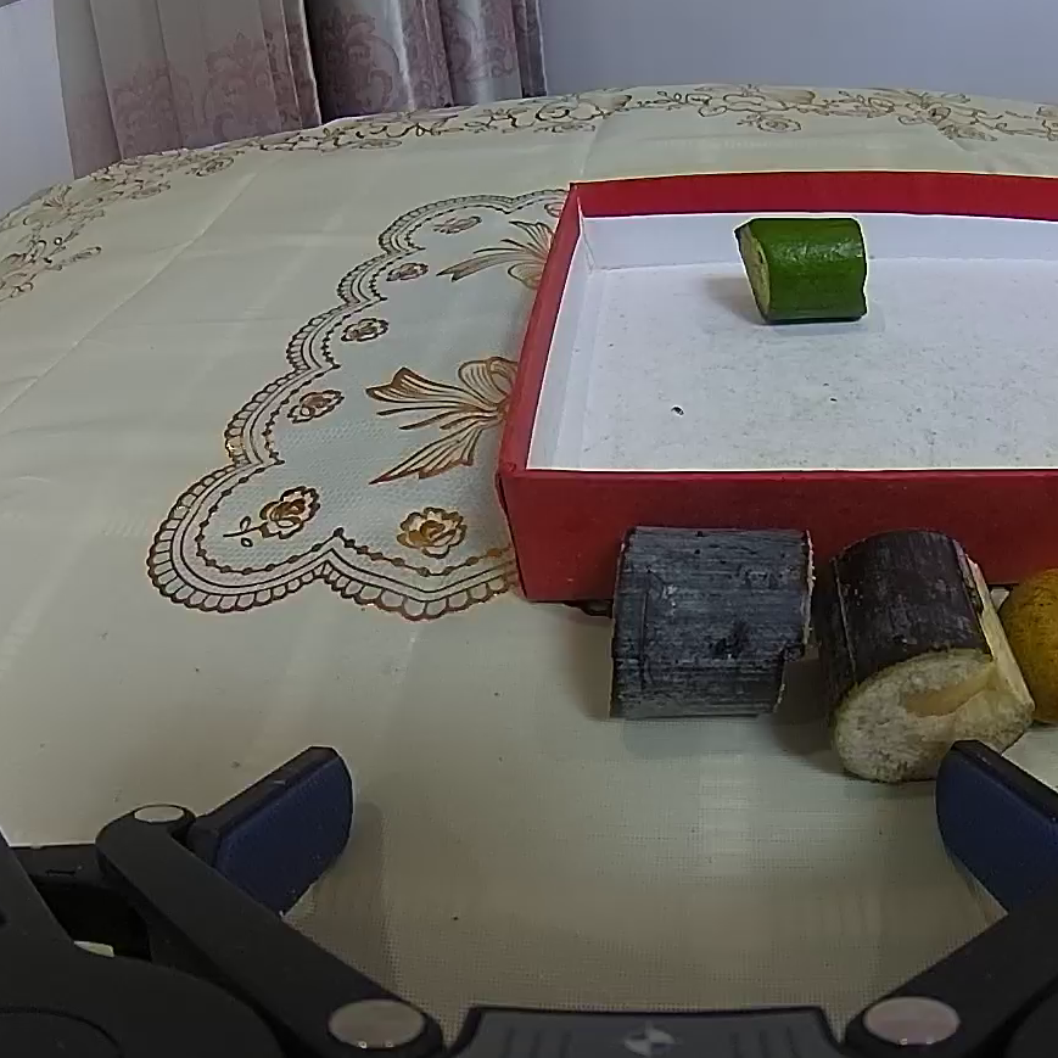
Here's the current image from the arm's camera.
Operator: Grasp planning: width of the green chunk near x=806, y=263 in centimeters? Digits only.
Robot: 3.7
